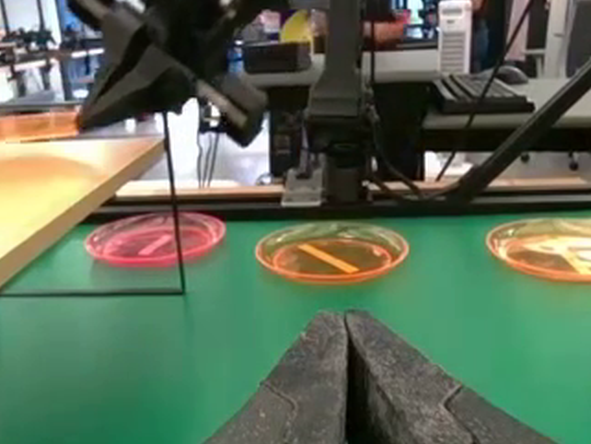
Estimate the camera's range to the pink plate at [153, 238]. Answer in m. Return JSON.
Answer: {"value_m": 0.688}
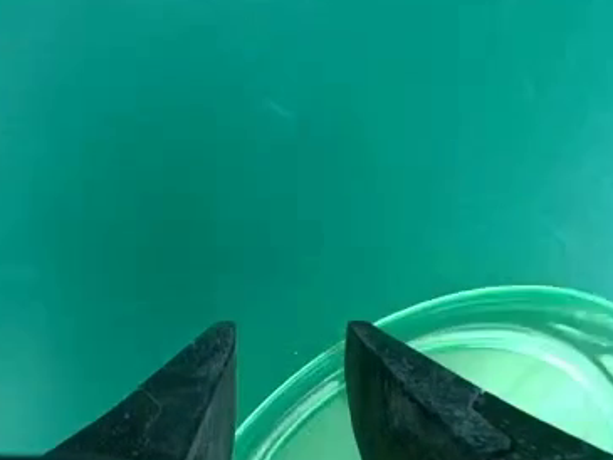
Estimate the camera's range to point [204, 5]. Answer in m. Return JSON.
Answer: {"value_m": 0.108}
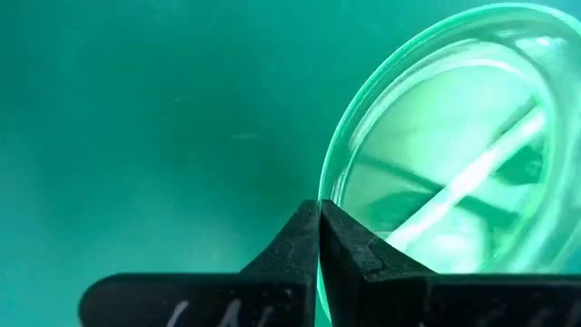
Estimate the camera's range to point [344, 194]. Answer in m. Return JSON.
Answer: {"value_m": 0.120}
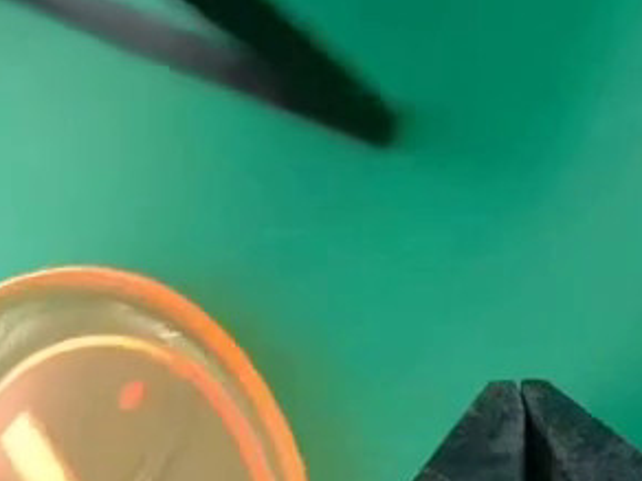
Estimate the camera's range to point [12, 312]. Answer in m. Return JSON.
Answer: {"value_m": 0.241}
